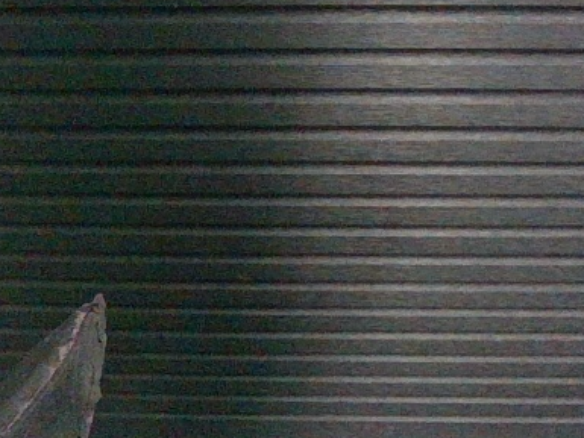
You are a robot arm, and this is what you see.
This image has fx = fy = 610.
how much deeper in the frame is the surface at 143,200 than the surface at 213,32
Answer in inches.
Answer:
2.2 inches
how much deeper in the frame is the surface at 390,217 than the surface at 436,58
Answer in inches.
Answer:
2.2 inches
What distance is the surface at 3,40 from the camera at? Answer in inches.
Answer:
12.4 inches
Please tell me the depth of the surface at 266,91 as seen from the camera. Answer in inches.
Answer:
13.0 inches
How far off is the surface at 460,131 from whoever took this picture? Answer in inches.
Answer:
13.5 inches
